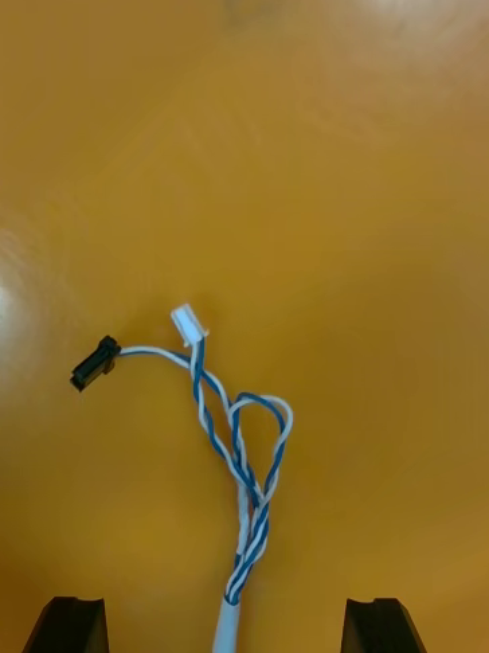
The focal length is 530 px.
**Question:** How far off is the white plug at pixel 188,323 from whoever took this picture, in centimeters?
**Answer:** 11.5 centimeters, roughly.

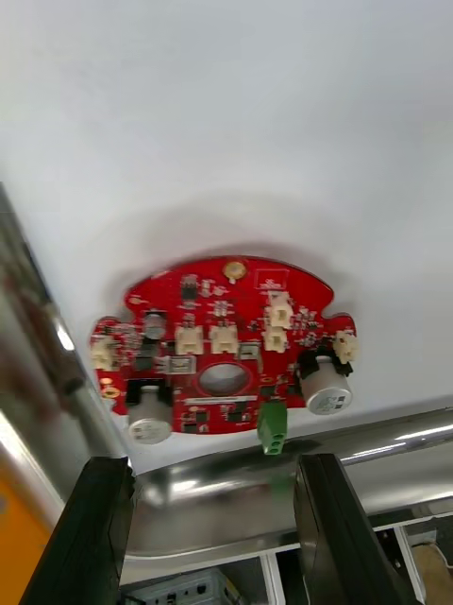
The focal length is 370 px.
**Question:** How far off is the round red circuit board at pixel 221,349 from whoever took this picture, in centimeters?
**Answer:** 11.9 centimeters, roughly.

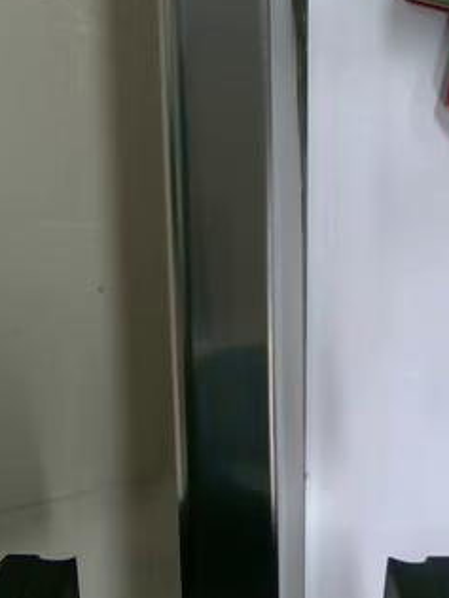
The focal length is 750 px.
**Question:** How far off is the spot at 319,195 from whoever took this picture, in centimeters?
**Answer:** 11.5 centimeters, roughly.

